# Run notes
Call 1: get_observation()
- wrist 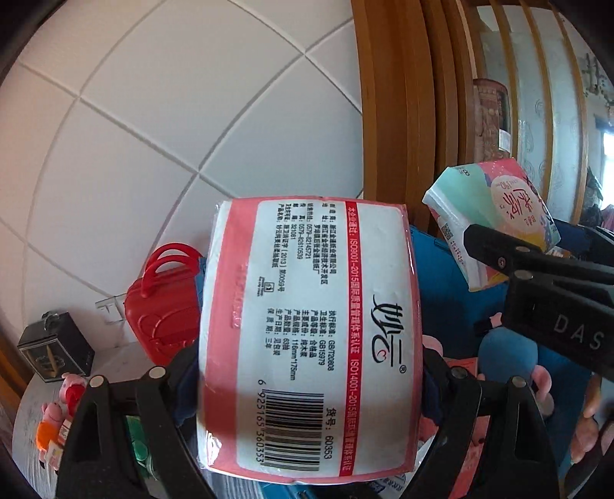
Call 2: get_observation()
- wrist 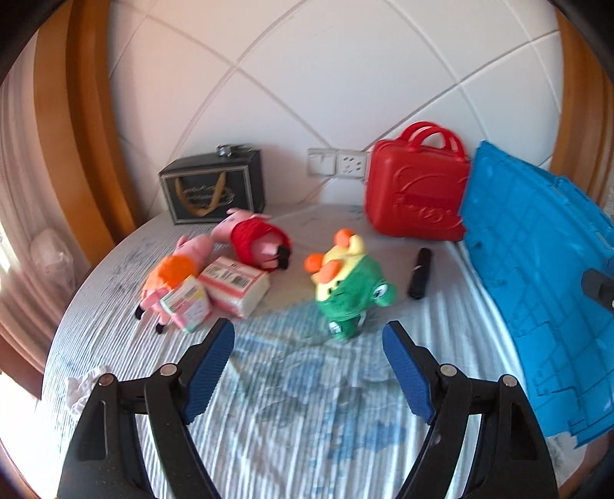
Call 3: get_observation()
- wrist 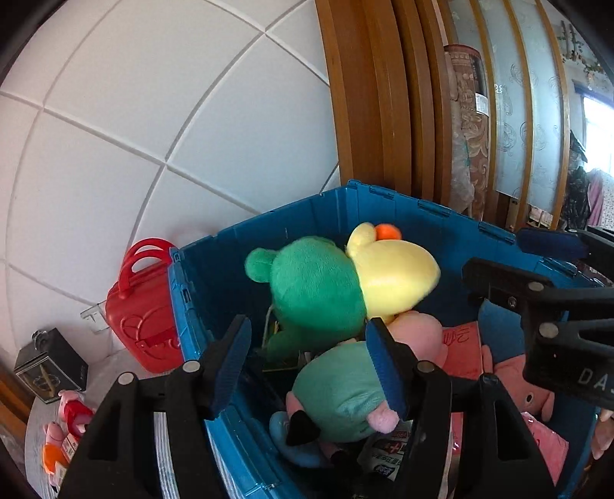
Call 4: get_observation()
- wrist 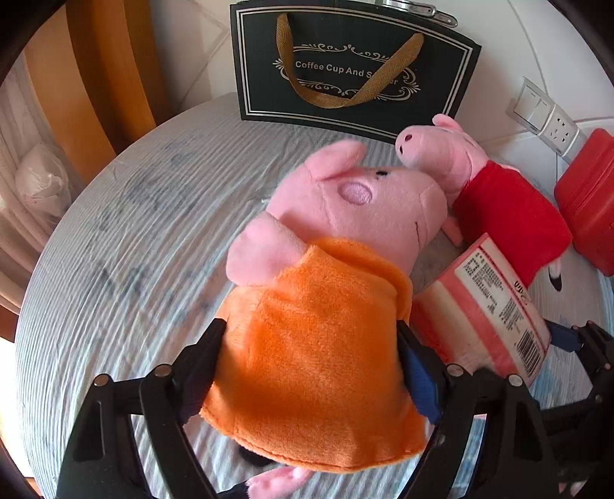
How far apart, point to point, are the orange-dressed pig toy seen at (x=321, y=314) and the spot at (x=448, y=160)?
16.0 cm
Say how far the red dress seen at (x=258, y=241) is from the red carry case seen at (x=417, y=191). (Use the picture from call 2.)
34.9 cm
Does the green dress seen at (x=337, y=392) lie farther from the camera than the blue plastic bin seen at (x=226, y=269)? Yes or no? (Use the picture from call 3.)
no
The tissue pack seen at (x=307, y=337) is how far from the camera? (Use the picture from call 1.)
7.7 cm
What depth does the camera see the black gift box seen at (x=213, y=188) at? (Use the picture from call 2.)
53.5 cm
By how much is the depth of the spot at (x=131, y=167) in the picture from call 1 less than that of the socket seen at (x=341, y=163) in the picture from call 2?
19.3 cm
